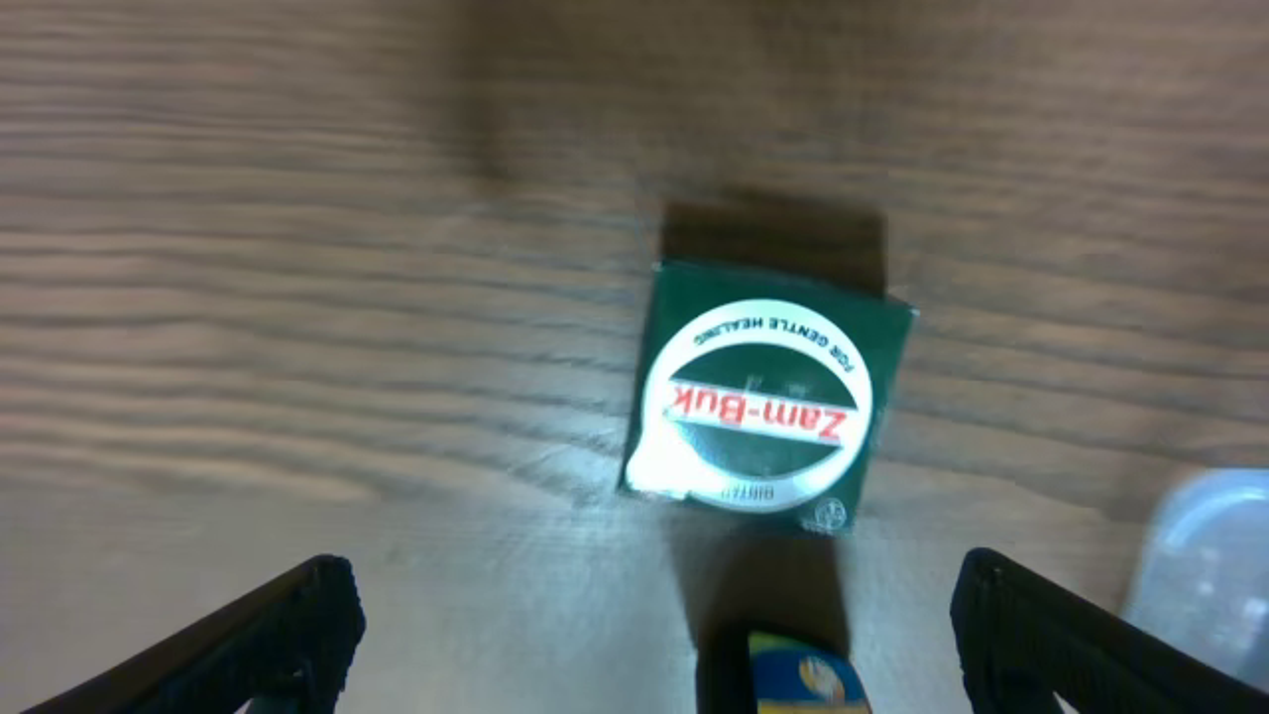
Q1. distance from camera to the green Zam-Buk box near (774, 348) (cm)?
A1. 15.5 cm.

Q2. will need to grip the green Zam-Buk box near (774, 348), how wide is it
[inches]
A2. 2.4 in.

